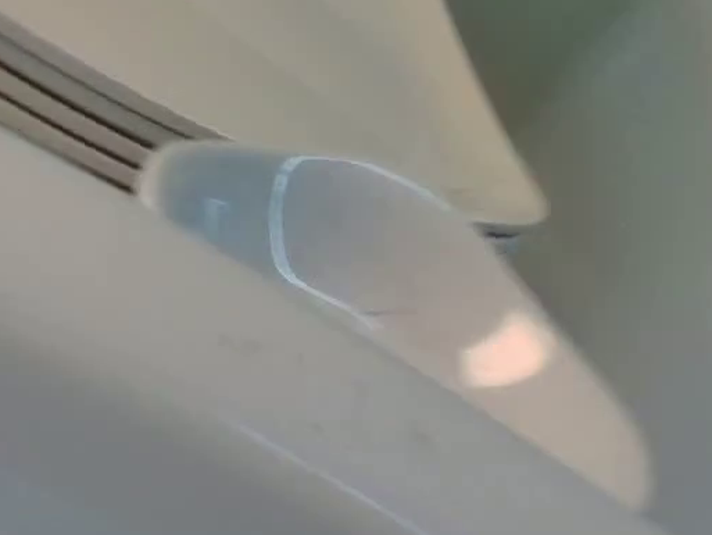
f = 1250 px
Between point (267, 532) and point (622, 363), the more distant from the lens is point (622, 363).
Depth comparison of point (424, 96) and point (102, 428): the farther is point (424, 96).
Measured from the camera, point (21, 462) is 12 centimetres away.
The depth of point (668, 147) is 47 centimetres.
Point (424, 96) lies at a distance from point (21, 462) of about 35 centimetres.
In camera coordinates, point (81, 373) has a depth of 12 centimetres.
